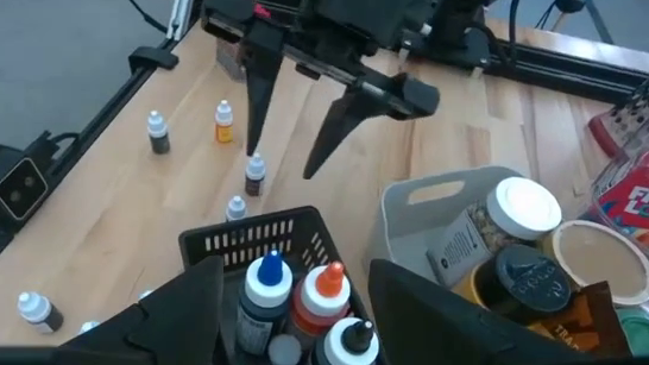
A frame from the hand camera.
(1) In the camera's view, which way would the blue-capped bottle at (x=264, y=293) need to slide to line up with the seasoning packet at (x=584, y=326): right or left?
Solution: right
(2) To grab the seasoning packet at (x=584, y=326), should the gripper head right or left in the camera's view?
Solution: right
